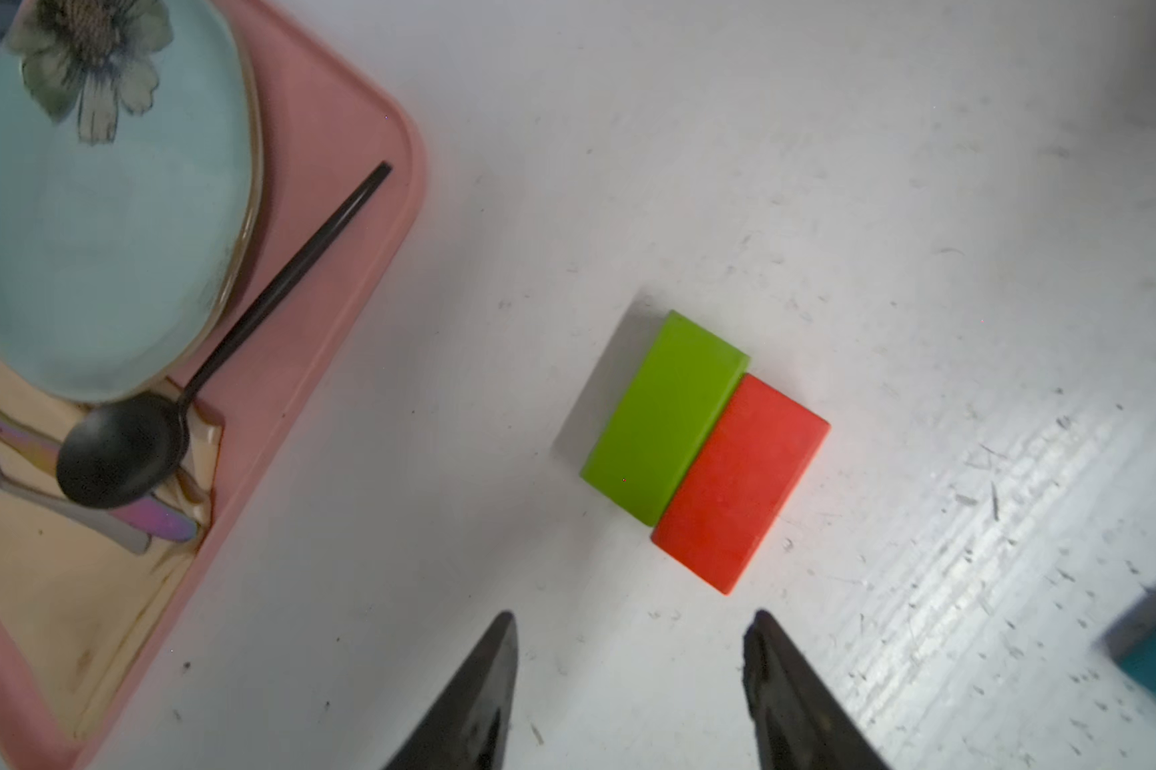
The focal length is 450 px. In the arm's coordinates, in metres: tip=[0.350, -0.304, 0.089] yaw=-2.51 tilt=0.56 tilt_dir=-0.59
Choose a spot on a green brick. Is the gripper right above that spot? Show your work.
Green brick: at (682, 388)
Going straight down, the gripper lands at: (661, 551)
Error right in the image ≈ 0.007 m
Error up in the image ≈ 0.048 m
Image right, in the arm's axes = (cos(yaw), sin(yaw)) = (cos(-2.51), sin(-2.51)) = (-0.807, -0.590)
Image up, in the arm's axes = (-sin(yaw), cos(yaw)) = (0.590, -0.807)
Move = error right · image right + error up · image up = 0.007 · (-0.807, -0.590) + 0.048 · (0.590, -0.807) = (0.023, -0.043) m
Goal = tip + move = (0.350, -0.304) + (0.023, -0.043) = (0.373, -0.347) m
Distance to move = √(0.023² + (-0.043)²) = 0.049 m
Lined up (within 0.02 m)? 0.049 ≥ 0.02, so no
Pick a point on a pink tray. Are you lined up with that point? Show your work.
Pink tray: at (335, 126)
Going straight down, the gripper lands at: (661, 551)
Error right in the image ≈ -0.153 m
Error up in the image ≈ 0.164 m
Image right, in the arm's axes = (cos(yaw), sin(yaw)) = (cos(-2.51), sin(-2.51)) = (-0.807, -0.590)
Image up, in the arm's axes = (-sin(yaw), cos(yaw)) = (0.590, -0.807)
Move = error right · image right + error up · image up = -0.153 · (-0.807, -0.590) + 0.164 · (0.590, -0.807) = (0.220, -0.042) m
Goal = tip + move = (0.350, -0.304) + (0.220, -0.042) = (0.570, -0.346) m
Distance to move = √(0.220² + (-0.042)²) = 0.224 m
Lined up (within 0.02 m)? 0.224 ≥ 0.02, so no
